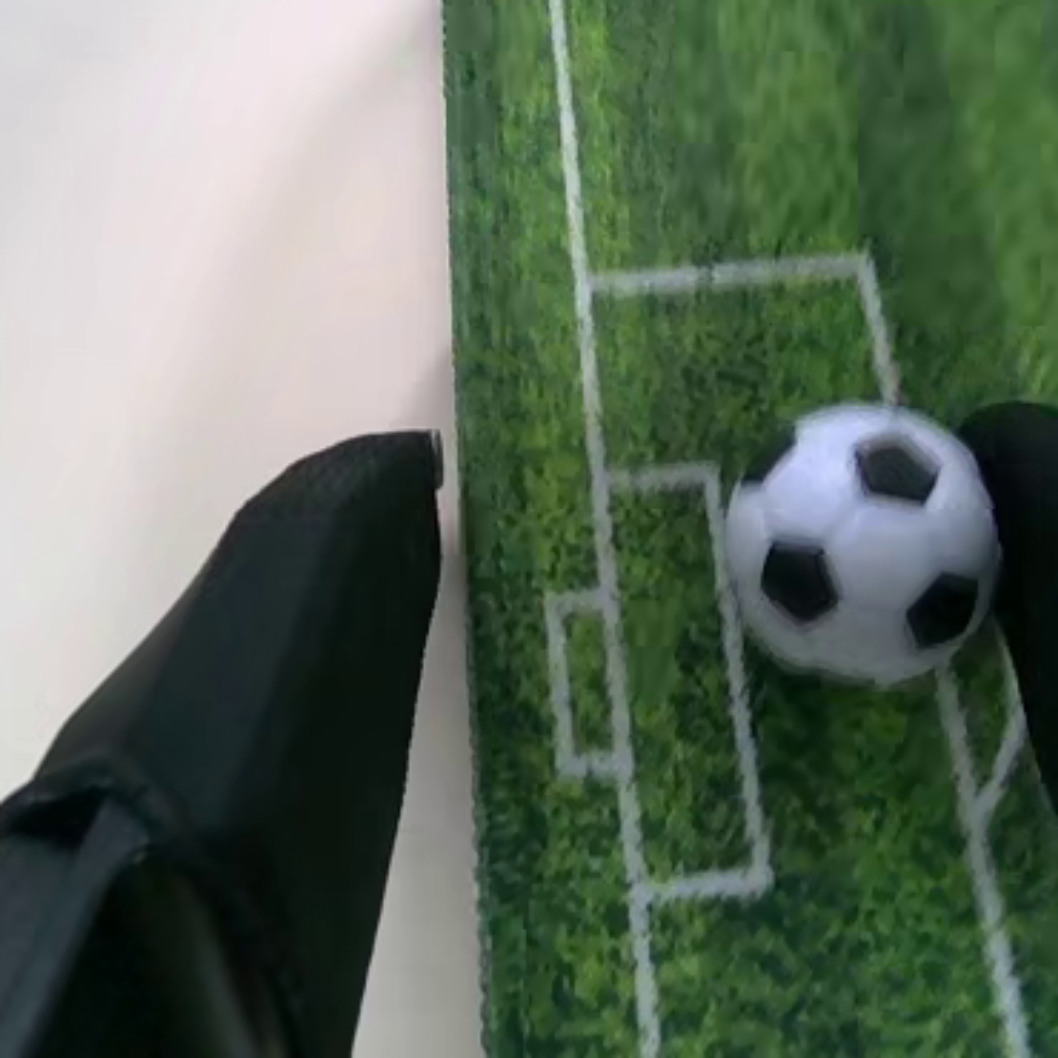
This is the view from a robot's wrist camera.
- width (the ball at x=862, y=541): 2 centimetres
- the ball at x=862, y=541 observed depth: 9 centimetres
